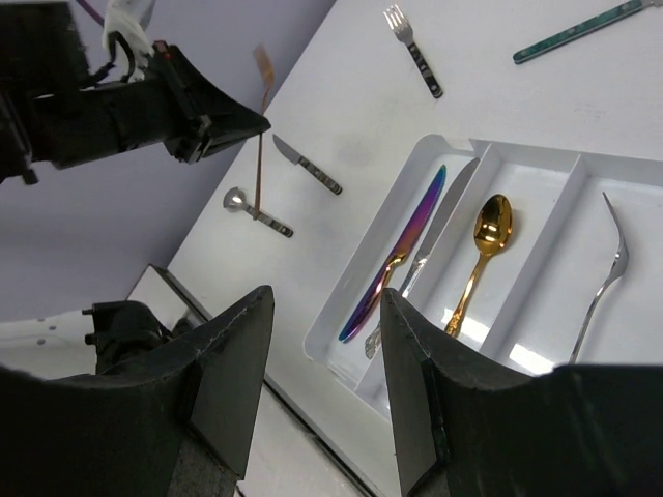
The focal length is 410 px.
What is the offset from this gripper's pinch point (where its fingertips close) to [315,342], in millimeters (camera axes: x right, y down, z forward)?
(-20, 80, 266)

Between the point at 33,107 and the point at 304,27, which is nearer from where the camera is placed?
the point at 33,107

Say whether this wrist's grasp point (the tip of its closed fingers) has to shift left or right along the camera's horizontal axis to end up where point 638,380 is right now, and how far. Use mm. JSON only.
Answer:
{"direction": "right", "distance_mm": 30}

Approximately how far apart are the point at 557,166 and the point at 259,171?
449 millimetres

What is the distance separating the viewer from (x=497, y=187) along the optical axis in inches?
15.35

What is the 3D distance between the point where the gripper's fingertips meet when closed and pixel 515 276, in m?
0.247

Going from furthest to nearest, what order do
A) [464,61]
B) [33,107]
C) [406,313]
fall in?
[464,61] → [33,107] → [406,313]

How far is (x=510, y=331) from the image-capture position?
12.84 inches

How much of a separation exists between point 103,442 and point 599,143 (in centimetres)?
41.1

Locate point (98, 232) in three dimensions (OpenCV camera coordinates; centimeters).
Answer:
(-41.2, -2.3, 68.7)

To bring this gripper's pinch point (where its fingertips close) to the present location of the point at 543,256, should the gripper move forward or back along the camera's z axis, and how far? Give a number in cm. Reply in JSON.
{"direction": "forward", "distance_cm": 18.1}

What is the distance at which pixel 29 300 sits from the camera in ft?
2.138

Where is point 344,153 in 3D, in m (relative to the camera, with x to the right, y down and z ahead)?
(0.005, -0.126, 0.559)

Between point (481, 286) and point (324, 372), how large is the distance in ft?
0.602

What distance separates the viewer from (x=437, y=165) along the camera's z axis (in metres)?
0.446

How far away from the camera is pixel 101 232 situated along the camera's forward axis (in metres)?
0.690

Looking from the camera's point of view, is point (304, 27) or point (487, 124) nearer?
point (487, 124)

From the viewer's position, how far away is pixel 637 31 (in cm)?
37.5

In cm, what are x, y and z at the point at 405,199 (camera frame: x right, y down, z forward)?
(7.0, -5.0, 44.1)

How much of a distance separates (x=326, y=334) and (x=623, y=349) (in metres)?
0.255

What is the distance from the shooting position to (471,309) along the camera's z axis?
1.164 ft

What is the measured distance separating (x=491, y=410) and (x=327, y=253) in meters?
0.453

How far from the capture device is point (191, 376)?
73mm

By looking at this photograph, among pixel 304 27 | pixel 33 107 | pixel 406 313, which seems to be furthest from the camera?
pixel 304 27

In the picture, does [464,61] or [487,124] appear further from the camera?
[464,61]

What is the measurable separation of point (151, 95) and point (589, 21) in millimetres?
429

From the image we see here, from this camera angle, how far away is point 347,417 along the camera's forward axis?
38.7 cm
